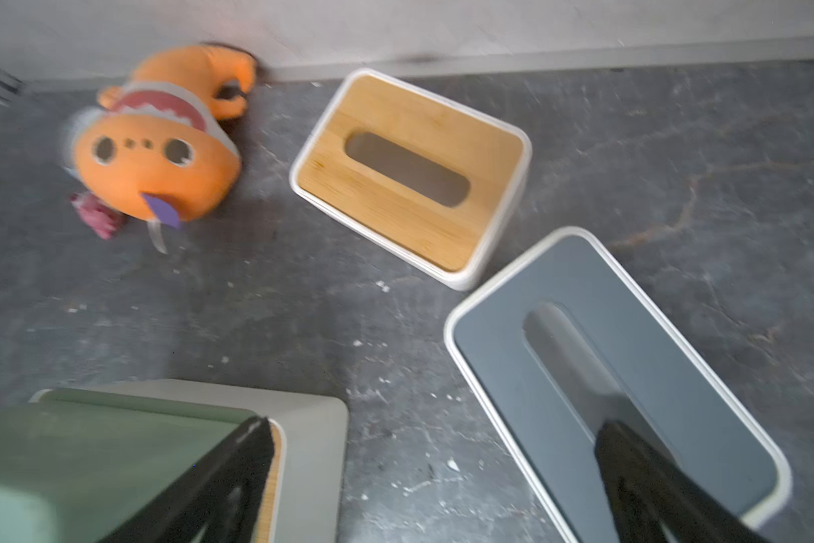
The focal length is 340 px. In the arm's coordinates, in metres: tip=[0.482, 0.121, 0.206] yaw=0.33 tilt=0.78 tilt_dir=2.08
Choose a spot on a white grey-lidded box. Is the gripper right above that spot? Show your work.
White grey-lidded box: at (569, 353)
Where the gripper would land: (477, 390)
Error right in the picture ≈ 0.060 m
Error up in the picture ≈ 0.022 m
Picture right, in the arm's axes = (cos(yaw), sin(yaw)) = (cos(0.33), sin(0.33)) = (0.946, 0.324)
Picture up, in the arm's axes = (-sin(yaw), cos(yaw)) = (-0.324, 0.946)
Move = error right × picture right + error up × picture up = 0.060 × (0.946, 0.324) + 0.022 × (-0.324, 0.946) = (0.050, 0.040) m
Goal = tip + move = (0.482, 0.121) + (0.050, 0.040) = (0.532, 0.161) m
Distance to move = √(0.050² + 0.040²) = 0.064 m
Lined up (within 0.02 m)? 0.064 ≥ 0.02, so no
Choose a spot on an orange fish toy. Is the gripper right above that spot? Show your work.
Orange fish toy: at (151, 152)
Where the gripper would land: (477, 390)
Error right in the picture ≈ -0.274 m
Error up in the picture ≈ 0.174 m
Picture right, in the arm's axes = (cos(yaw), sin(yaw)) = (cos(0.33), sin(0.33)) = (0.946, 0.324)
Picture up, in the arm's axes = (-sin(yaw), cos(yaw)) = (-0.324, 0.946)
Move = error right × picture right + error up × picture up = -0.274 × (0.946, 0.324) + 0.174 × (-0.324, 0.946) = (-0.316, 0.076) m
Goal = tip + move = (0.482, 0.121) + (-0.316, 0.076) = (0.166, 0.197) m
Distance to move = √((-0.316)² + 0.076²) = 0.325 m
Lined up (within 0.02 m)? 0.325 ≥ 0.02, so no
